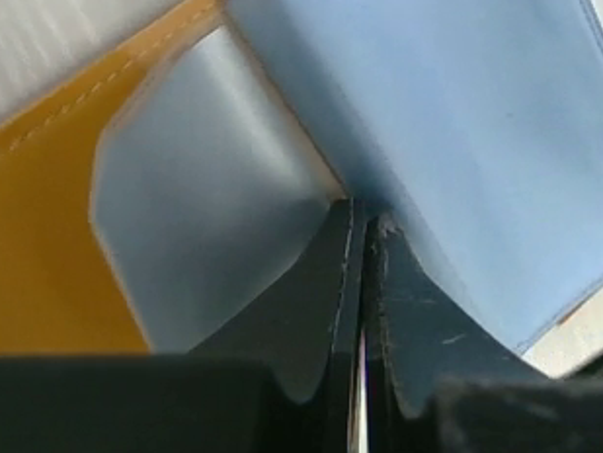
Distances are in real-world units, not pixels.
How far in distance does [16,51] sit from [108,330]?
0.052 m

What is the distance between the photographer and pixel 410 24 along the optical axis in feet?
0.450

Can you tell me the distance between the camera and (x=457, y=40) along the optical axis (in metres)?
0.140

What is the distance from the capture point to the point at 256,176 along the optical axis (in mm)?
140

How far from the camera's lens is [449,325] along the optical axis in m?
0.089

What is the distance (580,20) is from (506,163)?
0.033 metres

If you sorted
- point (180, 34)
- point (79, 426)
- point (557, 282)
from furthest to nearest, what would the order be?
1. point (557, 282)
2. point (180, 34)
3. point (79, 426)

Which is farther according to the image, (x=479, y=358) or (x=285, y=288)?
(x=285, y=288)

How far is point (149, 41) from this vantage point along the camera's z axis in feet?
0.431

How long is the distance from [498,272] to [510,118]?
0.103ft

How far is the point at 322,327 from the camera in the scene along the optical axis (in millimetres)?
90

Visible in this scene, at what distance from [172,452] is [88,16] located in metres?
0.109

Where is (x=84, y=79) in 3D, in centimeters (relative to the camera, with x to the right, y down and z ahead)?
(-3.7, -2.5, 13.0)

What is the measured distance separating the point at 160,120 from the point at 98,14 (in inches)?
0.81

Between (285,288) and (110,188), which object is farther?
(110,188)

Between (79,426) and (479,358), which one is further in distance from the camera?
(479,358)

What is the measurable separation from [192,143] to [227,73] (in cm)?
1.4

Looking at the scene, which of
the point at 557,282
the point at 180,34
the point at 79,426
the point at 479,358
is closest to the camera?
the point at 79,426

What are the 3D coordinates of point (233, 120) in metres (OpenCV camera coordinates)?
(-0.012, -0.019, 0.136)

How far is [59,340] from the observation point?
142 millimetres

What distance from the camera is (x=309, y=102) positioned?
0.139 meters

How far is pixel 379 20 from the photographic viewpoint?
0.444ft

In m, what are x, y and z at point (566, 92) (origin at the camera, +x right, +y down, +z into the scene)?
(0.054, -0.027, 0.149)
